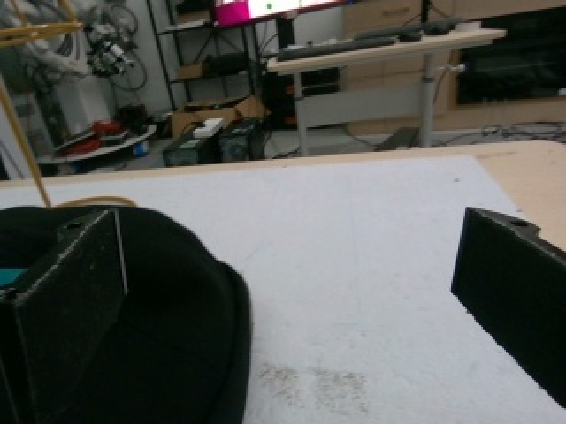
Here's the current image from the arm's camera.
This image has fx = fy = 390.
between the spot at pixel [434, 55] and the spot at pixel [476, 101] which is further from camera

the spot at pixel [476, 101]

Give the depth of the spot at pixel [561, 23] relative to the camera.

2.20 meters

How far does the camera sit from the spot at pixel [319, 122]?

1.95 meters

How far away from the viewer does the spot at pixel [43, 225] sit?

0.13 meters

